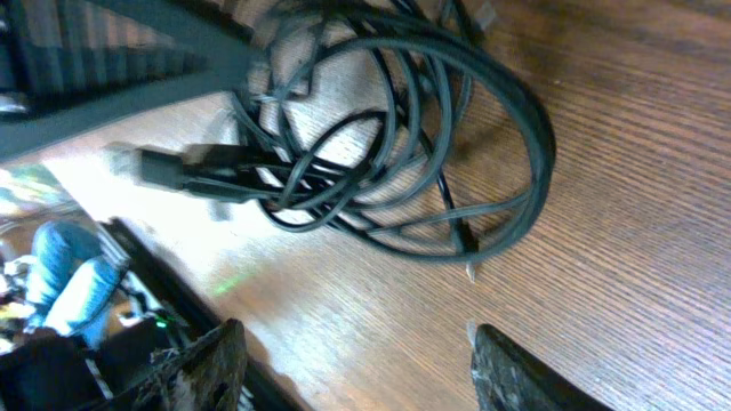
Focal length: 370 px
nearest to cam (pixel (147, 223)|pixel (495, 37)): pixel (495, 37)
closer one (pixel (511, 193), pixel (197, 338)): pixel (511, 193)
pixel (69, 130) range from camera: 10.3 centimeters
